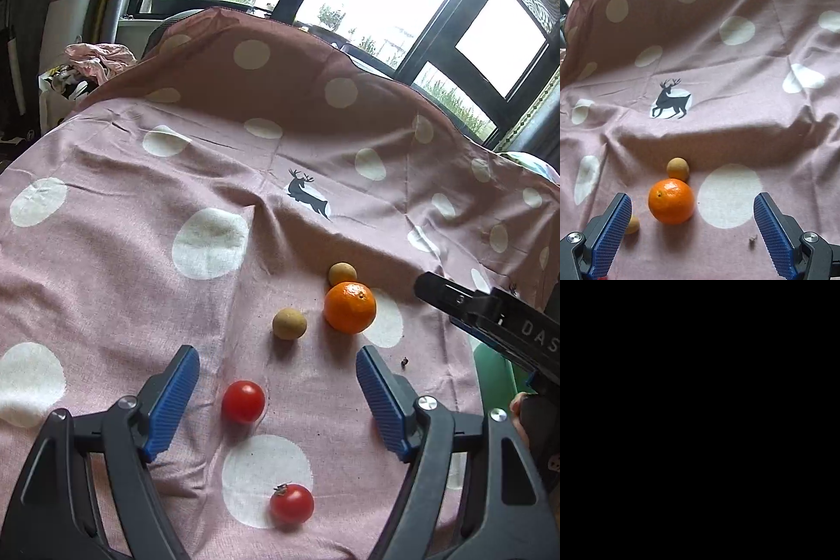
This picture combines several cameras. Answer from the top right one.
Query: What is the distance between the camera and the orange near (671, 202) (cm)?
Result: around 18.0 cm
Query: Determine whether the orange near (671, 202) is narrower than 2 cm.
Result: no
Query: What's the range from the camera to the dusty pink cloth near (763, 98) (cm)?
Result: around 25.6 cm
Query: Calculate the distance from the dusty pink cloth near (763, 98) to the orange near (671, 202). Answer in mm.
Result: around 172 mm
